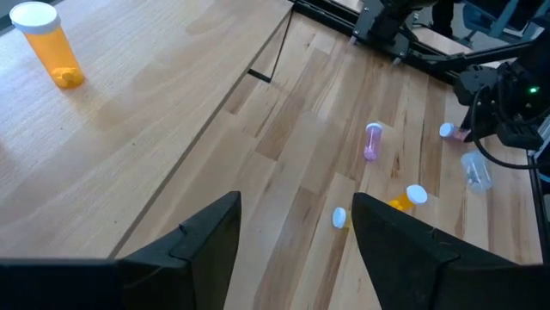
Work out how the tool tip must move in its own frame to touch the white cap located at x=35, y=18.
17.2 cm to the left, 8.0 cm up, 10.9 cm forward
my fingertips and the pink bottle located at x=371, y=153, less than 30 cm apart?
no
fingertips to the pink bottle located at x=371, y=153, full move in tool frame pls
14.4 cm to the right, 9.4 cm down, 33.4 cm forward
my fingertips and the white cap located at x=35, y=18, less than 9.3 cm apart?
no
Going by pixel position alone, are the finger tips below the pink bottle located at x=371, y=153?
yes
